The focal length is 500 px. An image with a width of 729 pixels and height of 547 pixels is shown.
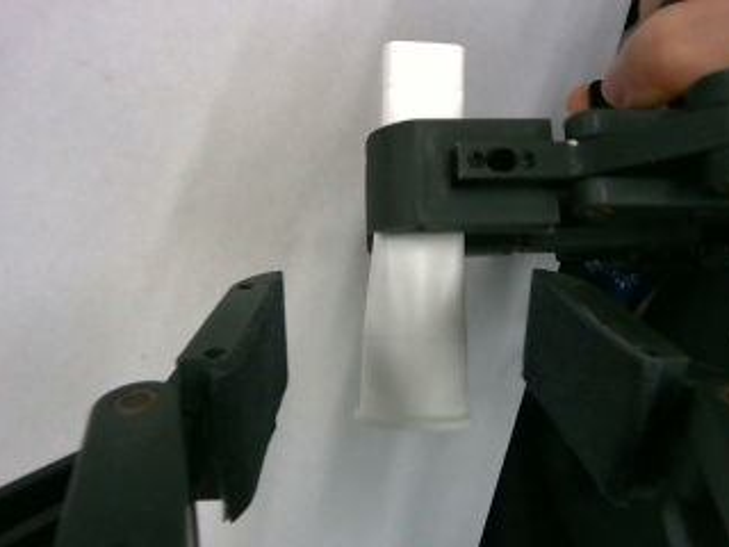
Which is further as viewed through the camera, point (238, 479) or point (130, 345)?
point (130, 345)

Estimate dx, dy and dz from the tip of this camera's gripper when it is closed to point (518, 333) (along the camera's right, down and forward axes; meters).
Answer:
(0.054, 0.018, 0.093)

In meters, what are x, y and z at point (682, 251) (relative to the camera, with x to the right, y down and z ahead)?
(0.088, -0.006, 0.136)

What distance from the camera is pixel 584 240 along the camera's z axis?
4.90 inches

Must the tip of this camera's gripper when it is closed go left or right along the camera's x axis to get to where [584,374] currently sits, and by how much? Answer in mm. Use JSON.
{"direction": "right", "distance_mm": 27}

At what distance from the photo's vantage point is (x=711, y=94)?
0.102 metres

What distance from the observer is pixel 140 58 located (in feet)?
0.545

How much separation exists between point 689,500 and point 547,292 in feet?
0.142

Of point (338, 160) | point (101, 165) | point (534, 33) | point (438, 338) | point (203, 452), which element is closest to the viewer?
point (203, 452)

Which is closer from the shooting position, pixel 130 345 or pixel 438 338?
pixel 438 338

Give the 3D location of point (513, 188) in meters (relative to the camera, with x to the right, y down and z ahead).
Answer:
(0.027, -0.015, 0.088)

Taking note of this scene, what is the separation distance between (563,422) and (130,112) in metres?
0.159

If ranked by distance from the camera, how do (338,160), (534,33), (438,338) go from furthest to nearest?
(534,33) → (338,160) → (438,338)

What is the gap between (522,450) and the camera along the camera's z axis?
207 millimetres

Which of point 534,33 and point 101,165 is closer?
point 101,165

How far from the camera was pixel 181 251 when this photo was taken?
167mm

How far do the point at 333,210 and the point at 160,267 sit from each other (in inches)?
2.49

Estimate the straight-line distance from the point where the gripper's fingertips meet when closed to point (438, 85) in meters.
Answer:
0.063

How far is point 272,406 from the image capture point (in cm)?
9.5

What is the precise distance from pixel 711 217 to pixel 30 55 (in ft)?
0.637

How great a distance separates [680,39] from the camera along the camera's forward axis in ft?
0.384

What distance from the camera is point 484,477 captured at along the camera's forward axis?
198mm

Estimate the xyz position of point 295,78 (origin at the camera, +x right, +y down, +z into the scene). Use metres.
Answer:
(-0.026, -0.072, 0.182)

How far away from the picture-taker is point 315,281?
7.12 inches

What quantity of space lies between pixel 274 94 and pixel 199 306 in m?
0.080

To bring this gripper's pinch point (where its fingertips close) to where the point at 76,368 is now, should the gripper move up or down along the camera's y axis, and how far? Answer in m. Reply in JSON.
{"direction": "down", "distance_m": 0.022}

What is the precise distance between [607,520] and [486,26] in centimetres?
21.4
